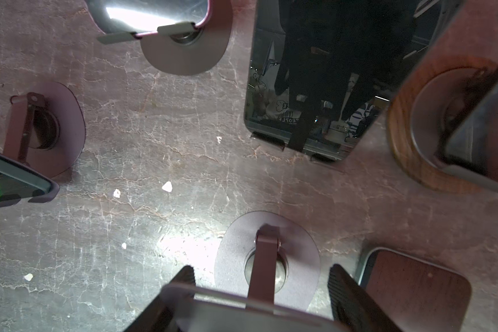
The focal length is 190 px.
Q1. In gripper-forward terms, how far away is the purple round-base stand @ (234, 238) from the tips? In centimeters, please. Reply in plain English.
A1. The forward offset of the purple round-base stand @ (234, 238) from the gripper's fingertips along the approach axis is 5.7 centimeters.

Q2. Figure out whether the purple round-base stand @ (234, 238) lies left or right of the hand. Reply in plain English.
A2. To bring the tool in line with the purple round-base stand @ (234, 238), nudge it left.

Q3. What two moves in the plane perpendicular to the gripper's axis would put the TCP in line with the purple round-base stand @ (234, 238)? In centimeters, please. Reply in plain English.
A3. Aligning the claw with the purple round-base stand @ (234, 238) in the gripper frame takes 1.8 centimeters left and 3.4 centimeters down.

